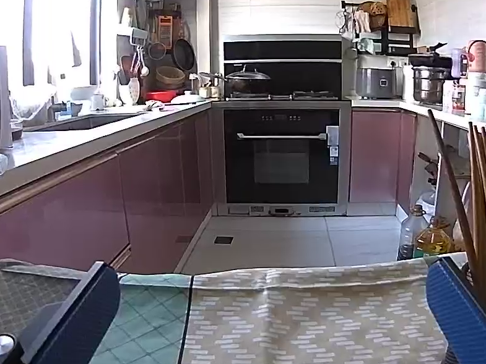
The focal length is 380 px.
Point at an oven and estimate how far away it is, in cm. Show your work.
Location: (282, 154)
Edge pixels: (215, 157), (348, 157)
Size in pixels = 348 - 215 = 133 px
True size ~ 87.9 cm
Depth = focal length * true size / size in pixels = 380 * 87.9 / 133 = 251.1 cm
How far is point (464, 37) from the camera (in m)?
1.979
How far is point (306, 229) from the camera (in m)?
2.357
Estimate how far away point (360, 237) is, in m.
2.222
